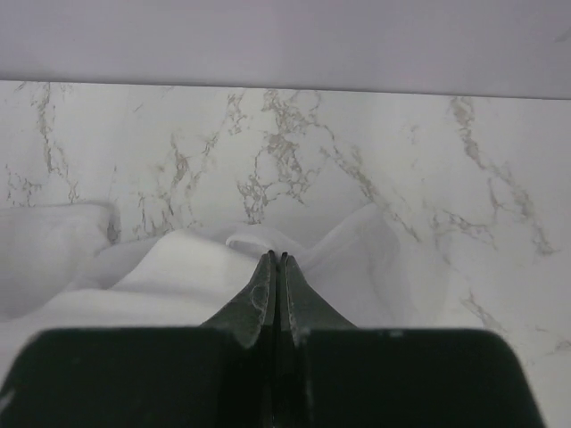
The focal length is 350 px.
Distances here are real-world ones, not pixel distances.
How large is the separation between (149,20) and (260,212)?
0.175m

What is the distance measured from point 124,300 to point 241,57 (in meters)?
0.217

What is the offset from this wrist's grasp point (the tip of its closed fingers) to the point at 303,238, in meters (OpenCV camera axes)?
(0.019, 0.000, 0.157)

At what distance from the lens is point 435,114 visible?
0.305m

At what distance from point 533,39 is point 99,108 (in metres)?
0.384

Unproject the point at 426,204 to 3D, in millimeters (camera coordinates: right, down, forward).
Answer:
(120, -9, 294)

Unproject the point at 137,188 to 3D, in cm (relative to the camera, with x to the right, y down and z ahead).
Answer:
(-14.3, -2.6, 34.1)

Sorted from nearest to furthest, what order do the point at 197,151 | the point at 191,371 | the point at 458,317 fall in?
1. the point at 191,371
2. the point at 458,317
3. the point at 197,151

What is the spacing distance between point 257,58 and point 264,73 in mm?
23

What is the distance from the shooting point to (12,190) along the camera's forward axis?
364 mm

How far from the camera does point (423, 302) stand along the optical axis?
28.2 centimetres

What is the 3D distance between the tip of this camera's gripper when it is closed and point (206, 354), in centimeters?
11.7

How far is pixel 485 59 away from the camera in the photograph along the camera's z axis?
0.255m

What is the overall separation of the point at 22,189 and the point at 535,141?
19.36 inches

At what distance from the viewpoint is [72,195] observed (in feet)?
1.153

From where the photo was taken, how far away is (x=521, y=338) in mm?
266

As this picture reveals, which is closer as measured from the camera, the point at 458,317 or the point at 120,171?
the point at 458,317

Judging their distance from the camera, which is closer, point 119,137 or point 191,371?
point 191,371

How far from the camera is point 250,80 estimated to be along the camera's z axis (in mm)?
331

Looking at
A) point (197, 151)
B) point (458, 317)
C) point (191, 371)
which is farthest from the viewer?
point (197, 151)

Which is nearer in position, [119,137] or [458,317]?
[458,317]

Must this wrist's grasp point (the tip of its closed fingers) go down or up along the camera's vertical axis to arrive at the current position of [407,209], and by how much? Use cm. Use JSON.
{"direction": "up", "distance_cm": 2.6}

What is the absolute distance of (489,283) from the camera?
27.6cm

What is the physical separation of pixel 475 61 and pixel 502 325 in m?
0.204

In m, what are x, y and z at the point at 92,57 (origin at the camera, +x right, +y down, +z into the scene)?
(-0.181, -0.149, 0.326)

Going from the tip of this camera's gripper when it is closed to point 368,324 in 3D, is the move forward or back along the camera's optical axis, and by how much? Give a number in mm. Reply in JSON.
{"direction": "forward", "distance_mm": 122}

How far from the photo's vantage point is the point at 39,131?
37.1 centimetres
